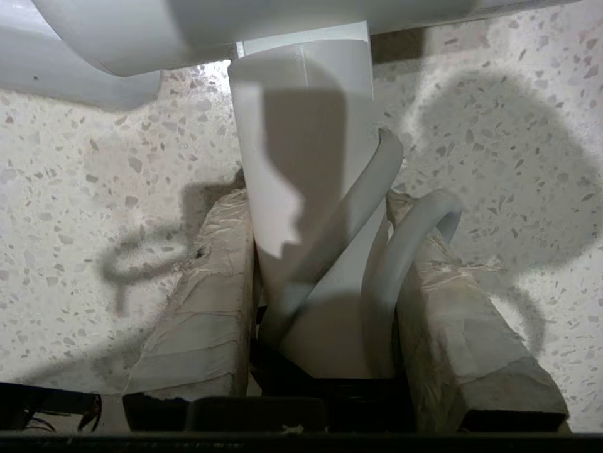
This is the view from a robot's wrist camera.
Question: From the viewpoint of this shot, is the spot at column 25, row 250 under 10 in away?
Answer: Yes

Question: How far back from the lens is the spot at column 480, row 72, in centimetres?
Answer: 13.8 cm

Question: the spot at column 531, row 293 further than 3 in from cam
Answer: Yes

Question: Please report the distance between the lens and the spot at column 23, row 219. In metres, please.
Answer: 0.143 m

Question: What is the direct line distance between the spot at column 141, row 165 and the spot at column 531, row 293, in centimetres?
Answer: 16.3 cm

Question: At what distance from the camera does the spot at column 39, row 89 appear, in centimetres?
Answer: 12.9 cm

